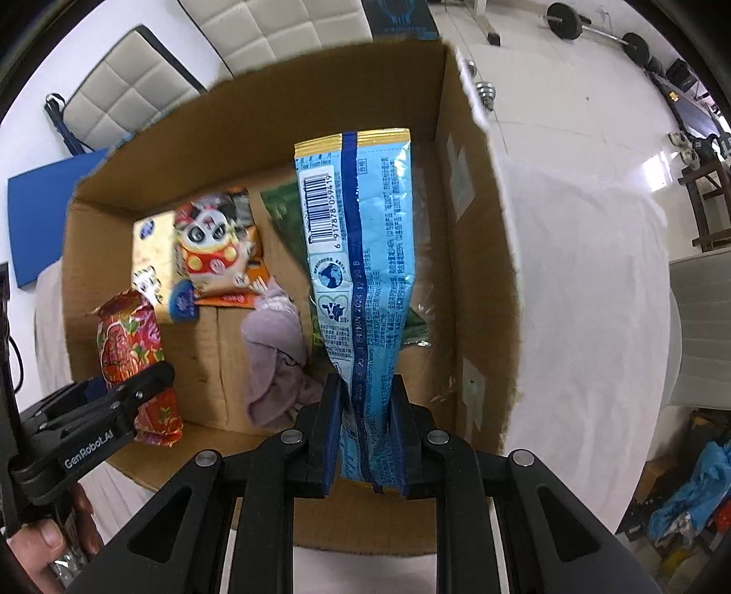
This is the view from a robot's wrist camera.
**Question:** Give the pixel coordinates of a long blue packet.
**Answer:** x=360, y=256

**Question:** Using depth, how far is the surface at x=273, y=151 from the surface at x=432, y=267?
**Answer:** 146mm

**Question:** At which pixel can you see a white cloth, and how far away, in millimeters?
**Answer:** x=589, y=291, 173mm

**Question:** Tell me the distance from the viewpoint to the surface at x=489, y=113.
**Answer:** 185mm

